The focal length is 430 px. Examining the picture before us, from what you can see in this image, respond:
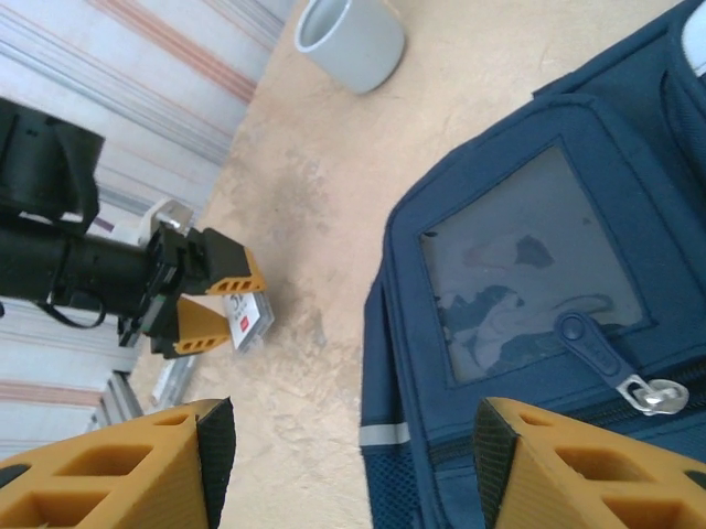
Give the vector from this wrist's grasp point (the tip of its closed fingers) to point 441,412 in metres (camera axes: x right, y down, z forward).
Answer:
(0.035, 0.027, 0.087)

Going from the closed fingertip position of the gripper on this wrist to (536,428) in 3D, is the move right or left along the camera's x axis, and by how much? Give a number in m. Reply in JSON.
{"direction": "right", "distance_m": 0.031}

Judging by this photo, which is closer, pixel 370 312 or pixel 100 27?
pixel 370 312

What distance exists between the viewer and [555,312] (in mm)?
160

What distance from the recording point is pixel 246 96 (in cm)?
62.4

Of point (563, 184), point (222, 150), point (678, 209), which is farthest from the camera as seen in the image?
point (222, 150)

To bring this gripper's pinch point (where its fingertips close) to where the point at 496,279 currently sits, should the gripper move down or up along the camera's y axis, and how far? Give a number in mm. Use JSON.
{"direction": "up", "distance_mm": 29}

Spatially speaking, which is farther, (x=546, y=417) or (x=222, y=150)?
(x=222, y=150)

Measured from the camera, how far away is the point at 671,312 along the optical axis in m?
0.133

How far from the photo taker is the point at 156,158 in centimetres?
58.1

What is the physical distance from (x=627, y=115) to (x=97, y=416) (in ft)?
2.409

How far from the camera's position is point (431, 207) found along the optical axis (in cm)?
21.7

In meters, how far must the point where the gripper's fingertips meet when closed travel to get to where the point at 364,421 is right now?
0.161

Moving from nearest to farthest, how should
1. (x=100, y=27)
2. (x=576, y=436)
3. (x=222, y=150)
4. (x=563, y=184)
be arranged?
(x=576, y=436), (x=563, y=184), (x=100, y=27), (x=222, y=150)

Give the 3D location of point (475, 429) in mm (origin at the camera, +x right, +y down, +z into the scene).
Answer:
(27, 37, 96)

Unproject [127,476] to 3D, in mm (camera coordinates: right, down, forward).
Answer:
(-33, 31, 61)

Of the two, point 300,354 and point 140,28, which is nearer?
point 300,354

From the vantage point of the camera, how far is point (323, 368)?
0.343 m

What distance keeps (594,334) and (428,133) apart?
0.754 ft

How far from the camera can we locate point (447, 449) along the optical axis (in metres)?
0.173

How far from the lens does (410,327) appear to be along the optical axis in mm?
206

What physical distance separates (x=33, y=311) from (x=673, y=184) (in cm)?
66.8

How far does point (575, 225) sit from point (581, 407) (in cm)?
6.7

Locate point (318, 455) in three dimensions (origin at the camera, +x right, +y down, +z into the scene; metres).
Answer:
(-0.027, 0.143, 0.320)

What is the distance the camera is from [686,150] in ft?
0.479

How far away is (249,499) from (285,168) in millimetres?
325
